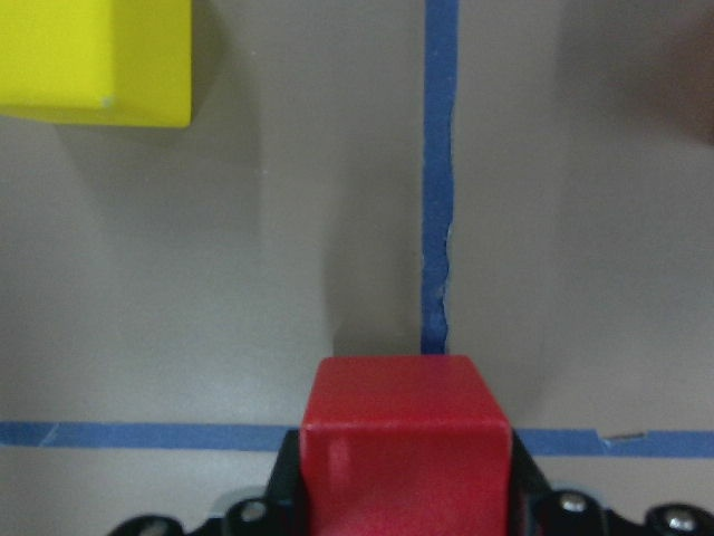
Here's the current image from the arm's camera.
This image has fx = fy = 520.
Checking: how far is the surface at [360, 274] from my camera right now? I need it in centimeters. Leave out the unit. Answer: 17.0
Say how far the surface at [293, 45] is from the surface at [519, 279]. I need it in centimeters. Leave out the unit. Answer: 10.2
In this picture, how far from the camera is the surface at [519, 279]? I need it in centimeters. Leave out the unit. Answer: 16.7
